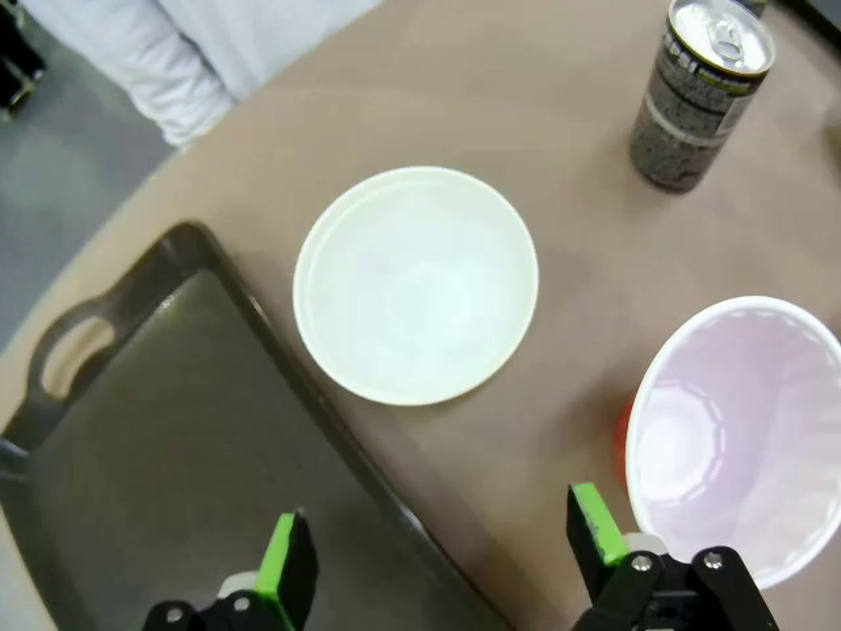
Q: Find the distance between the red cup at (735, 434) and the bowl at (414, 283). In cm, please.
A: Roughly 18.8 cm
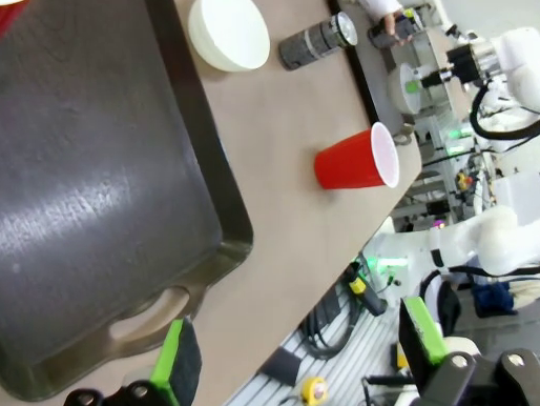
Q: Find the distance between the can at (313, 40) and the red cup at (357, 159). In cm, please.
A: Roughly 18.2 cm
